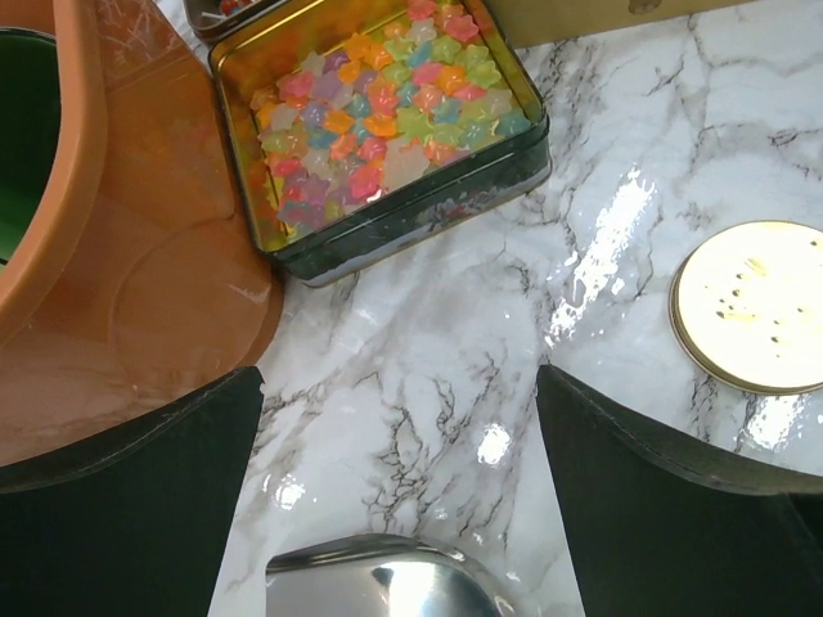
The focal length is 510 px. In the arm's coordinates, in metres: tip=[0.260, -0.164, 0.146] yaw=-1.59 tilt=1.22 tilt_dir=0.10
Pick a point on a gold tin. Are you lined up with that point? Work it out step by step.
Gold tin: pixel (747, 292)
Going straight down, the gripper lands at: (479, 426)
Error right in the picture ≈ 0.133 m
Error up in the picture ≈ 0.057 m
Picture right, in the arm's axes = (cos(yaw), sin(yaw)) = (cos(-1.59), sin(-1.59)) = (-0.019, -1.000)
Picture up, in the arm's axes = (-sin(yaw), cos(yaw)) = (1.000, -0.019)
Move = error right × picture right + error up × picture up = 0.133 × (-0.019, -1.000) + 0.057 × (1.000, -0.019) = (0.054, -0.134) m
Goal = tip + move = (0.260, -0.164) + (0.054, -0.134) = (0.314, -0.298) m
Length of the move = √(0.054² + (-0.134)²) = 0.144 m
Lined up (within 0.02 m)? 0.144 ≥ 0.02, so no
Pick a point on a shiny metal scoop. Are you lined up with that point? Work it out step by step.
Shiny metal scoop: pixel (376, 575)
Going straight down, the gripper lands at: (479, 426)
Error right in the picture ≈ -0.057 m
Error up in the picture ≈ -0.074 m
Picture right, in the arm's axes = (cos(yaw), sin(yaw)) = (cos(-1.59), sin(-1.59)) = (-0.019, -1.000)
Picture up, in the arm's axes = (-sin(yaw), cos(yaw)) = (1.000, -0.019)
Move = error right × picture right + error up × picture up = -0.057 × (-0.019, -1.000) + (-0.074) × (1.000, -0.019) = (-0.073, 0.058) m
Goal = tip + move = (0.260, -0.164) + (-0.073, 0.058) = (0.187, -0.106) m
Length of the move = √((-0.073)² + 0.058²) = 0.093 m
Lined up (within 0.02 m)? 0.093 ≥ 0.02, so no
